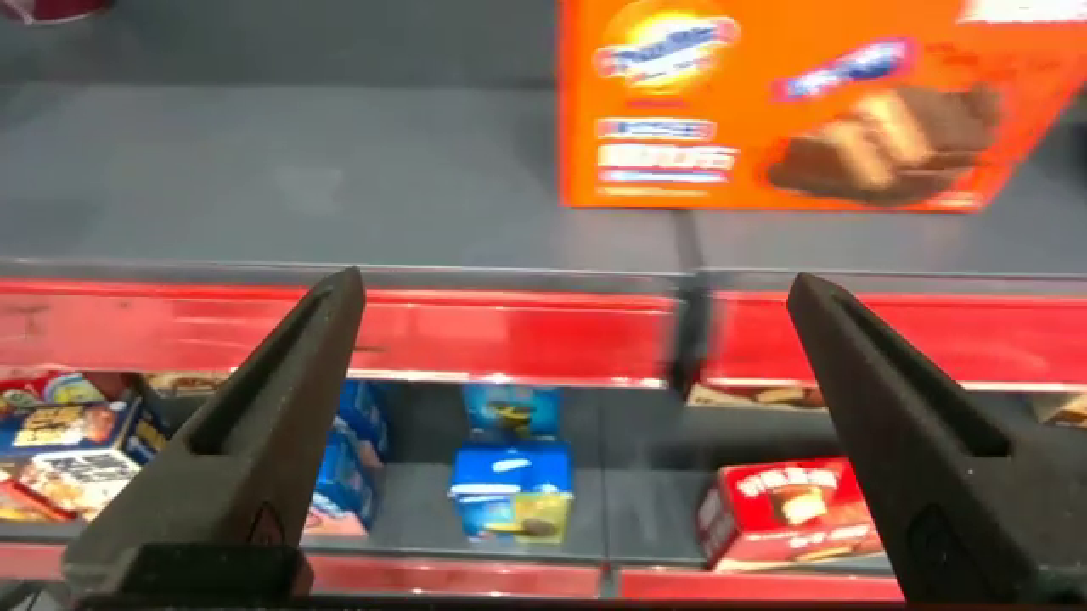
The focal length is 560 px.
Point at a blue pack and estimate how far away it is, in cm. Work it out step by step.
Position in the image: (512, 491)
Edge pixels: (449, 492), (571, 492)
Apparent span = 571 - 449 = 122 px
Real span ~ 10.3 cm
Distance from the camera = focal length * real span / apparent span = 560 * 10.3 / 122 = 47.3 cm
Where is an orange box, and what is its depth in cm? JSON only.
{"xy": [771, 104], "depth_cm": 20.2}
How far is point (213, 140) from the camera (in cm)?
28.4
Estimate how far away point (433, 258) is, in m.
0.228
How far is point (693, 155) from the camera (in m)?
0.220
